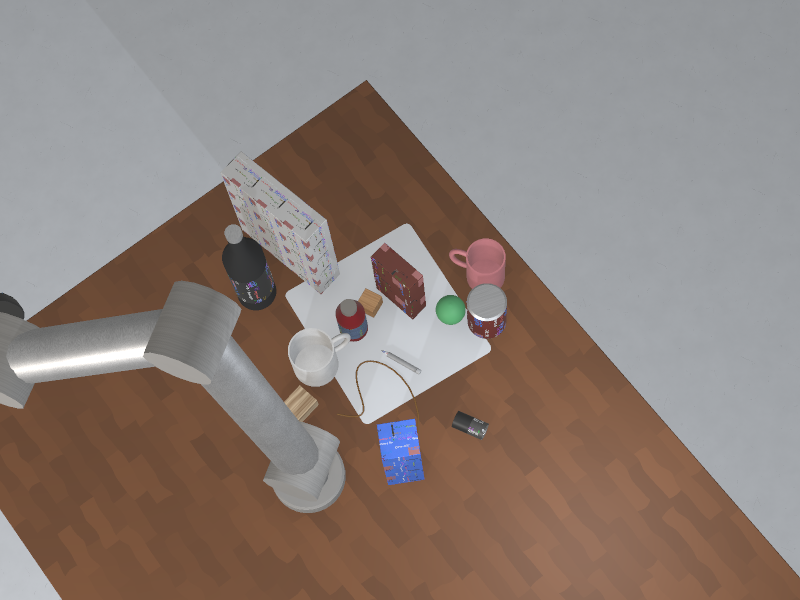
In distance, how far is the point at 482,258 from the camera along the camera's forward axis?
298.3 cm

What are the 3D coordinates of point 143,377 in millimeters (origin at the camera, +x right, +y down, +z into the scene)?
(-487, 147, 2948)

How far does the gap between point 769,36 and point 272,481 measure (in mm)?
2058

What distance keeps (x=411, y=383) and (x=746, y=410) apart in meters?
1.148

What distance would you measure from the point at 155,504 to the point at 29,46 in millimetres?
1764

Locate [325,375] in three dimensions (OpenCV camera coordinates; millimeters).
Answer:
(-138, 140, 2879)

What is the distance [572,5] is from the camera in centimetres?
412.3

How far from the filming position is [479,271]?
298.1cm

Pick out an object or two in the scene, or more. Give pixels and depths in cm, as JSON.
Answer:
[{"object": "bottle", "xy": [248, 270], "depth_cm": 280.0}]

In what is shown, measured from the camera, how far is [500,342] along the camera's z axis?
2934 mm

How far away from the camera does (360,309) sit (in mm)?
2868

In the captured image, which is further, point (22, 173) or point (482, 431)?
point (22, 173)

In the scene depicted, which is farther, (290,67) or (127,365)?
(290,67)

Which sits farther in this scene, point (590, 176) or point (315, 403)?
point (590, 176)

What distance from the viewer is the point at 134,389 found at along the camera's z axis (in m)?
2.940

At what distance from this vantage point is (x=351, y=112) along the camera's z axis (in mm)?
3116

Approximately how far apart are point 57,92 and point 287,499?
1734mm

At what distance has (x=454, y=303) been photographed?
2.906m
